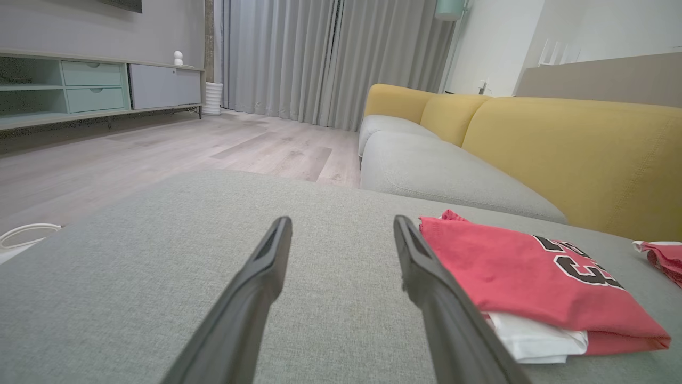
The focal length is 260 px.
Question: Is the separation between the spot at pixel (567, 132) and the camera under 6 ft?
Answer: Yes.

Question: Distance of the spot at pixel (190, 146) from the lens? Answer in feet. Number only.
Answer: 6.0

Question: Distance, the spot at pixel (165, 78) to the spot at pixel (87, 287)? Answer in feet. Number only.
Answer: 8.3

Question: Compared with the spot at pixel (422, 264), is the spot at pixel (178, 133) farther from the camera?
Answer: Yes.

Question: For this image, determine the depth of the spot at pixel (165, 78). Answer in feet. Number only.
Answer: 7.0

Question: From where the camera stands, is the spot at pixel (324, 80) or the spot at pixel (87, 287) closer?
Answer: spot at pixel (87, 287)

Question: Distance between the spot at pixel (567, 132) and the spot at pixel (324, 80) please
Answer in feet. Number only.
Answer: 10.6

